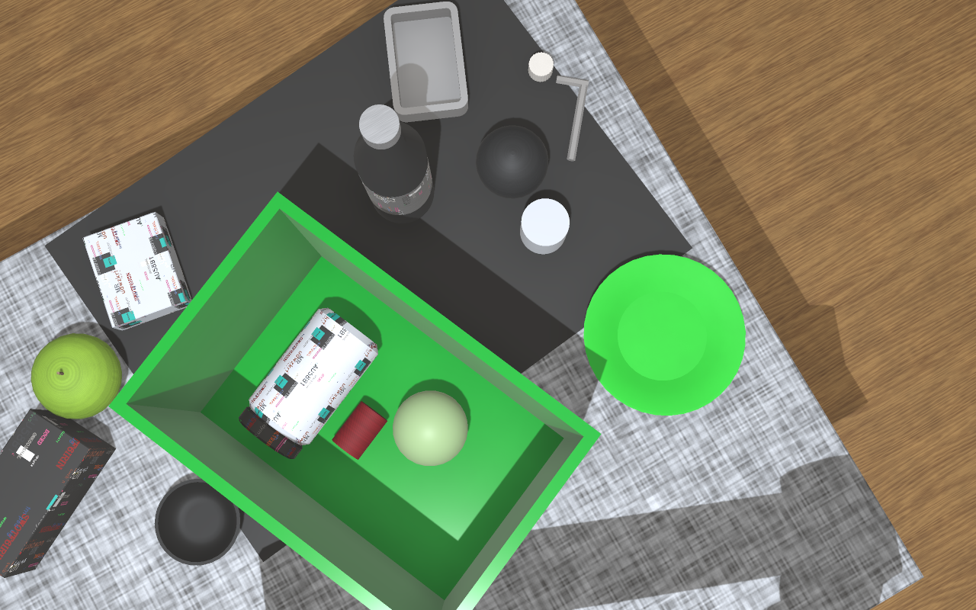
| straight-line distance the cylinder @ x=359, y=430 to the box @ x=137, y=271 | 24.9 centimeters |
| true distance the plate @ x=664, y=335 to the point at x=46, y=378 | 55.1 centimeters |
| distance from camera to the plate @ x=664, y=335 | 105.7 centimeters |
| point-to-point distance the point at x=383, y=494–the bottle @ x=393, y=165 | 31.4 centimeters |
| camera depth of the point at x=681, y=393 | 104.3 centimeters |
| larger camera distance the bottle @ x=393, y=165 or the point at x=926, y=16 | The point at x=926, y=16 |
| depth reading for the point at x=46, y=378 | 98.9 centimeters |
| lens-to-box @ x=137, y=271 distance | 103.8 centimeters |
